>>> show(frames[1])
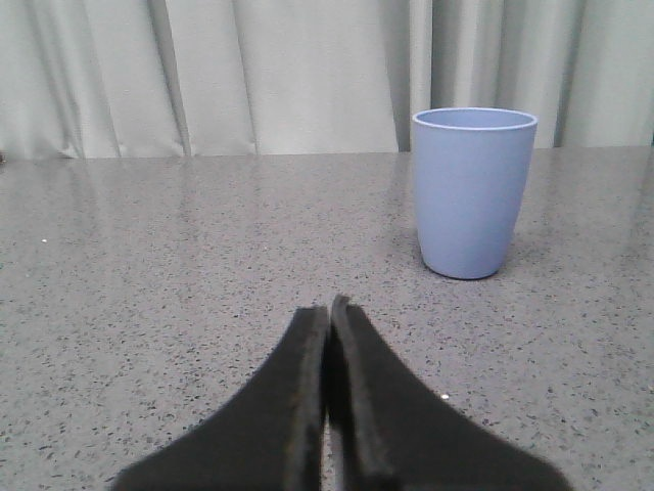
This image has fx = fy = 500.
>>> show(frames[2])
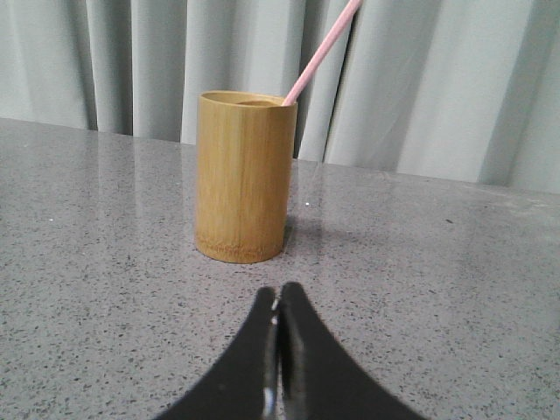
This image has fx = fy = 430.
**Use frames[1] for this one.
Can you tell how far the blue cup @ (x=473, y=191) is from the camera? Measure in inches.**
12.0

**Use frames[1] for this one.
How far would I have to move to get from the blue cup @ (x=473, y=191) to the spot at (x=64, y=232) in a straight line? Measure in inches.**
13.4

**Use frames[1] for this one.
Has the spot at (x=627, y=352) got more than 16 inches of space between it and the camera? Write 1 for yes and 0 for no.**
0

